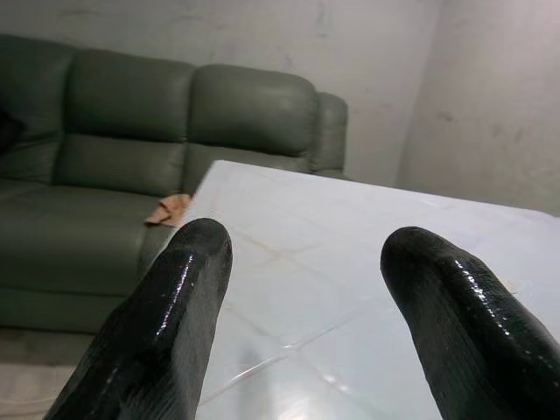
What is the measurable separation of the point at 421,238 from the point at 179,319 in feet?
0.20

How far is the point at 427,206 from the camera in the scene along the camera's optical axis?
2.719ft

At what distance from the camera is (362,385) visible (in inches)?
10.03

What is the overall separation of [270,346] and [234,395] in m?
0.05

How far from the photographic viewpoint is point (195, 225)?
0.10 meters

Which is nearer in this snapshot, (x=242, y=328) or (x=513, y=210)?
(x=242, y=328)

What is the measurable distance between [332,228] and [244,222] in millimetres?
132

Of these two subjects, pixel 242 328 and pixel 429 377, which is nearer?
pixel 429 377

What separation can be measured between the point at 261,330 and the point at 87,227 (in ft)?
2.89

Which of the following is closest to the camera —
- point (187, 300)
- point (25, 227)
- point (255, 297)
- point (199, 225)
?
point (187, 300)

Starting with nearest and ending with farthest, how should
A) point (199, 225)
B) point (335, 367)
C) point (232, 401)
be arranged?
point (199, 225), point (232, 401), point (335, 367)

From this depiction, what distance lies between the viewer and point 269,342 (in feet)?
0.92

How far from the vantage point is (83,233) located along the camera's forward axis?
975 mm

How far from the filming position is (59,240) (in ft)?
3.12

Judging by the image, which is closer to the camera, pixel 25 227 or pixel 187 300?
pixel 187 300

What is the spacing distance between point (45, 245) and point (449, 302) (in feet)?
3.61

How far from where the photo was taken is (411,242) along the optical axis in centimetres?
9.0

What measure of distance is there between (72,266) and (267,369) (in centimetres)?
89.8

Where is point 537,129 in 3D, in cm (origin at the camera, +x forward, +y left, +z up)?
(98.4, -70.3, 21.9)

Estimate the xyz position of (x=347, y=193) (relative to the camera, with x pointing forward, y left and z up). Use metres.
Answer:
(0.843, -0.152, 0.034)

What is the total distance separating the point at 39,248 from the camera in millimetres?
940

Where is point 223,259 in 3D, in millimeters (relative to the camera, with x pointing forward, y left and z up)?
(94, 16, -13)

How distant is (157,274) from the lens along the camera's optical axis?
0.232ft
